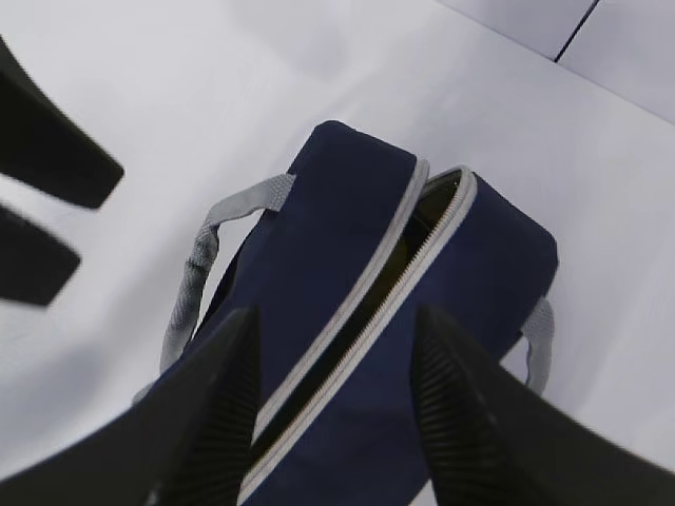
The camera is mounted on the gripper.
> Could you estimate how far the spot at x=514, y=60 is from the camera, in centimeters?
51 centimeters
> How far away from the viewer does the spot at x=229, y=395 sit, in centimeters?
9 centimeters
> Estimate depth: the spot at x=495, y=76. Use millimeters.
506 millimeters
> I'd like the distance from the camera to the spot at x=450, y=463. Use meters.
0.09 meters
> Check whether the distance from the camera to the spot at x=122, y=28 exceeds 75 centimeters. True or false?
false
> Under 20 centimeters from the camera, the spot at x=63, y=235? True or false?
false
